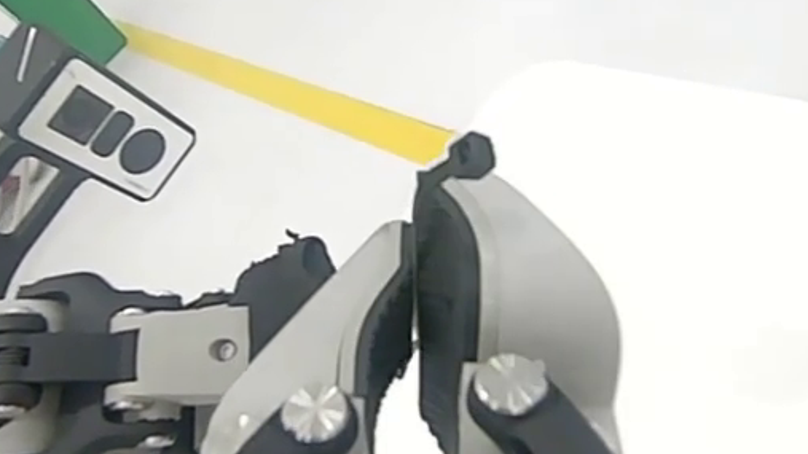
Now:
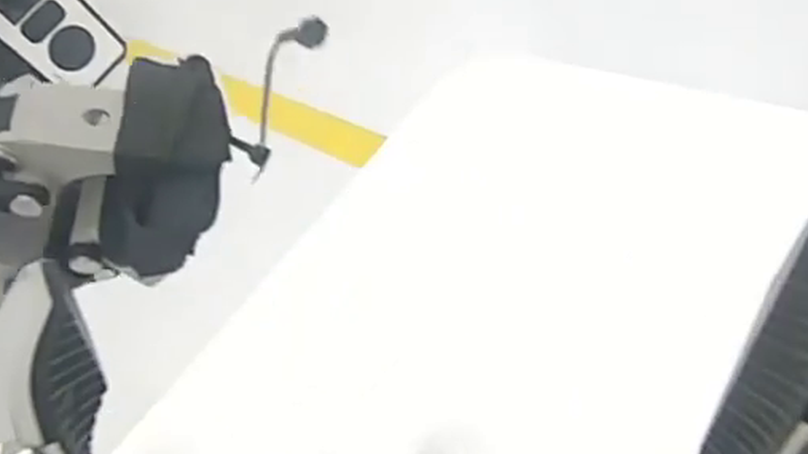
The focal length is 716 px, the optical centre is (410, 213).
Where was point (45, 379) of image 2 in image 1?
moved
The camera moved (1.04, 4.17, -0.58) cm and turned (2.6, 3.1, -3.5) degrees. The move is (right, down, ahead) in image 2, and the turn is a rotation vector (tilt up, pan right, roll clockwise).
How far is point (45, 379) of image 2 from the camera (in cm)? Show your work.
Same point in image 1: it moved, so can't triangulate
Depth by eye ≈ 9.4 cm
